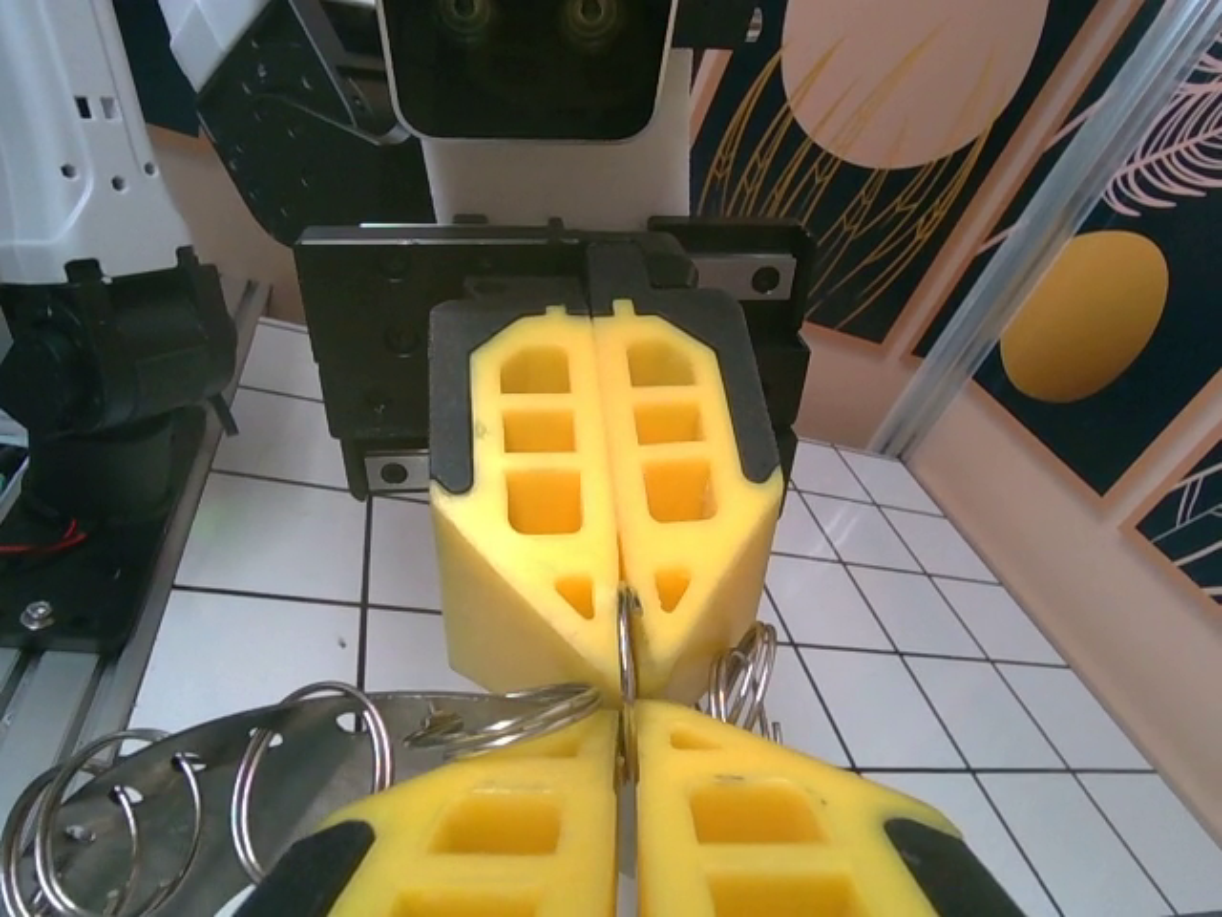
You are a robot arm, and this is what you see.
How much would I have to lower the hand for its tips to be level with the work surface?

260 mm

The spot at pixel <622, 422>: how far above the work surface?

283 mm

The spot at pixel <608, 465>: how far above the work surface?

279 mm

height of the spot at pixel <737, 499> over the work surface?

283 mm

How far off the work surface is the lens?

335 mm

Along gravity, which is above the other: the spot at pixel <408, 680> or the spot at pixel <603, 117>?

the spot at pixel <603, 117>

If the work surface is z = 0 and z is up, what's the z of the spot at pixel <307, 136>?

265 mm

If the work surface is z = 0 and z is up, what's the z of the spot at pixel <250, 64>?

275 mm

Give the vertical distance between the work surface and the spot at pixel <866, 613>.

0 mm

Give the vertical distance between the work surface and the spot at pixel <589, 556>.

274 mm

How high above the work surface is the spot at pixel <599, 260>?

293 mm

